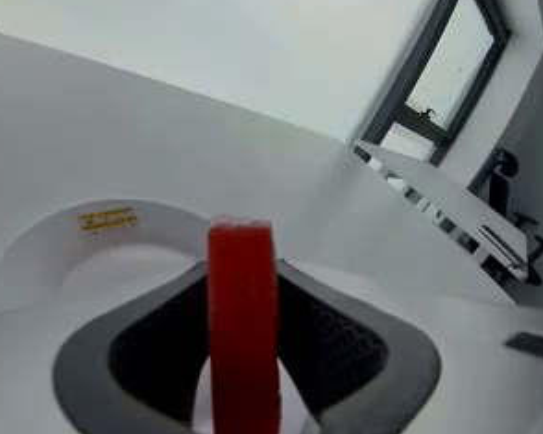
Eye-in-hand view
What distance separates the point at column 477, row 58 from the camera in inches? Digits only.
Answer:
53
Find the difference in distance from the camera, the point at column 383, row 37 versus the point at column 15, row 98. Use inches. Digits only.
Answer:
31
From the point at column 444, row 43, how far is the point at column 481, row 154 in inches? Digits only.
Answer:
33
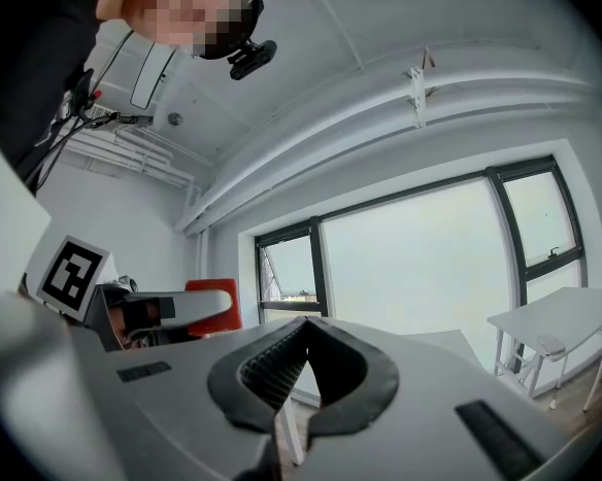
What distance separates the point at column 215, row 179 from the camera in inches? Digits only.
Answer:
83
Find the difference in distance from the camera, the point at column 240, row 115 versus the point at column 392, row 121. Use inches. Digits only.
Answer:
37
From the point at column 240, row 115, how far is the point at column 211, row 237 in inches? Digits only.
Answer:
68
